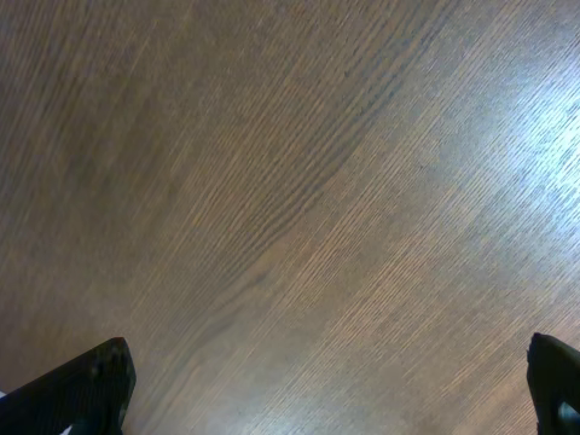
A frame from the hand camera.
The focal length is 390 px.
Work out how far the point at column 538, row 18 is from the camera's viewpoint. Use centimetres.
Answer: approx. 22.9cm
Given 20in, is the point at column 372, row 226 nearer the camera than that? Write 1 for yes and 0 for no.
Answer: 1
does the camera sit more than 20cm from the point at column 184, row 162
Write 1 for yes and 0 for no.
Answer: 1
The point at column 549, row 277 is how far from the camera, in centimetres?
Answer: approx. 28.3cm
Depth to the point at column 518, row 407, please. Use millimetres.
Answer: approx. 323mm
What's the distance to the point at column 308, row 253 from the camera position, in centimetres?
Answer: approx. 29.2cm
